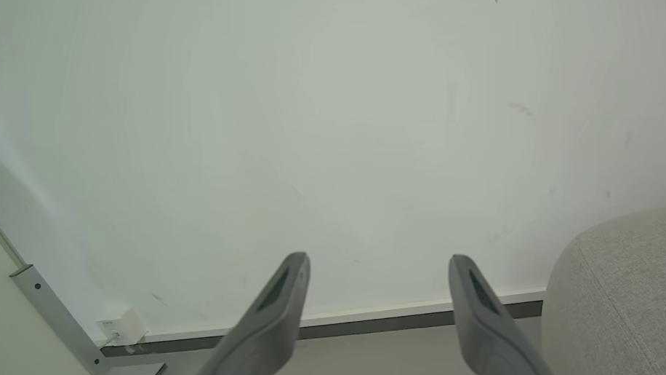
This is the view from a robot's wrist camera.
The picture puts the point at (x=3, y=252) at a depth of 77.7 centimetres.
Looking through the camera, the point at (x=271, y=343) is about 8.1 centimetres away.
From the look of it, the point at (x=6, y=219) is 95.4 centimetres from the camera.
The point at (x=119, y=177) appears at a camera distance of 82.1 centimetres.
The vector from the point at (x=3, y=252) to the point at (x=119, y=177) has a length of 27.5 centimetres.
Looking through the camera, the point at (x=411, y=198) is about 65.8 centimetres away.
